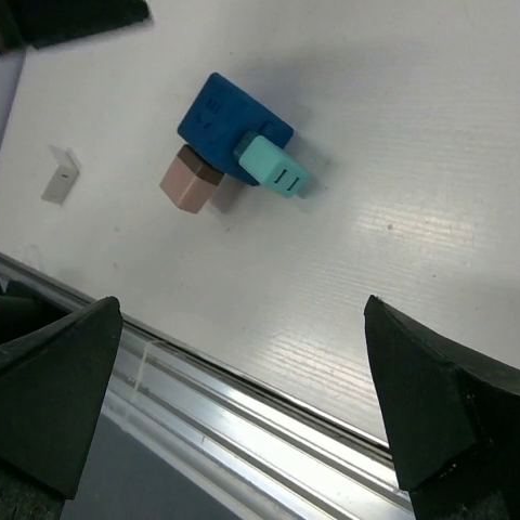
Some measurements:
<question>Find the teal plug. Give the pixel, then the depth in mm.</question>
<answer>(272, 167), 301 millimetres</answer>
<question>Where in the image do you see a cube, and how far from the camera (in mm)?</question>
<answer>(232, 124), 318 millimetres</answer>
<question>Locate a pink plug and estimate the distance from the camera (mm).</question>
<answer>(189, 183), 348 millimetres</answer>
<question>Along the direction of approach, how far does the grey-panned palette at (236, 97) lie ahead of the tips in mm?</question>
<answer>I don't see any grey-panned palette in this image.</answer>
